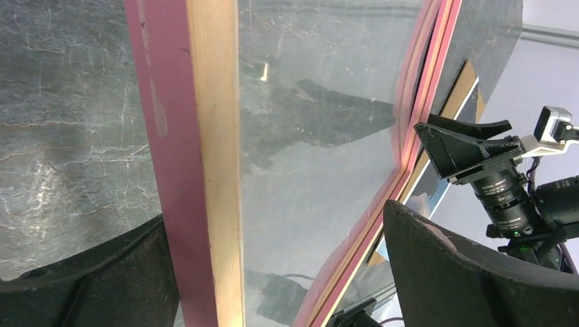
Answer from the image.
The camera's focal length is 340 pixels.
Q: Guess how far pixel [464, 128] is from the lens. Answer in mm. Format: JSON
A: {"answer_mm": 475}
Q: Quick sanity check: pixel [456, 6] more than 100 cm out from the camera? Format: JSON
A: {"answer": false}
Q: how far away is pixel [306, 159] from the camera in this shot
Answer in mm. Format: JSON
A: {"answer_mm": 323}
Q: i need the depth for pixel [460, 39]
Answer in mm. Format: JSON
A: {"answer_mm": 504}
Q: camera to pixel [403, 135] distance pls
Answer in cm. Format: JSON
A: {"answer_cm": 48.9}
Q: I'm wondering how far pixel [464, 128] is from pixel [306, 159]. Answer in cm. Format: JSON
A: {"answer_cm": 28.2}
